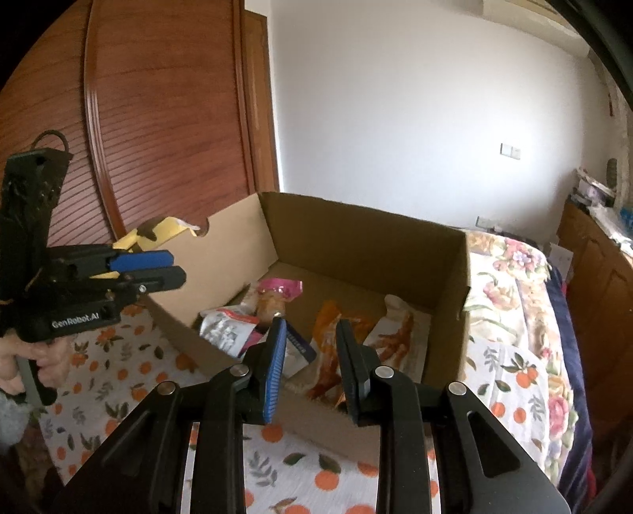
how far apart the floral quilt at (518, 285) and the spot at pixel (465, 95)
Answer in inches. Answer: Roughly 53.0 inches in a straight line.
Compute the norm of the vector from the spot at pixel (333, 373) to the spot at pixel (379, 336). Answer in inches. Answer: 2.4 inches or so.
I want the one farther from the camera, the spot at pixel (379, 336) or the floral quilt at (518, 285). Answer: The floral quilt at (518, 285) is further away.
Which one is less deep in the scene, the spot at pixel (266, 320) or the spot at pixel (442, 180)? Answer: The closer one is the spot at pixel (266, 320).
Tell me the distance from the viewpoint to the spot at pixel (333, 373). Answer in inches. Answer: Somewhere near 8.8 inches.
